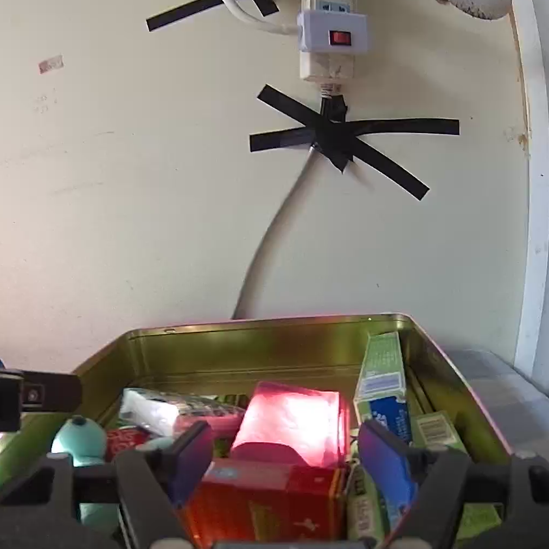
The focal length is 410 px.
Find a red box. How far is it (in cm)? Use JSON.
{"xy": [297, 423], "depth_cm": 24.1}
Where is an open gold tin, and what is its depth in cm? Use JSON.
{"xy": [259, 326], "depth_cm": 39.1}
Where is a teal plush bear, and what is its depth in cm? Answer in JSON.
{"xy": [80, 440], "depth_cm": 19.7}
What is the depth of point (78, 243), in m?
0.376
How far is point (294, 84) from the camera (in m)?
0.348
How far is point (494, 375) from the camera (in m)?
0.381
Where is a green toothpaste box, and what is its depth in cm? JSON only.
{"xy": [381, 380], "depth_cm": 23.6}
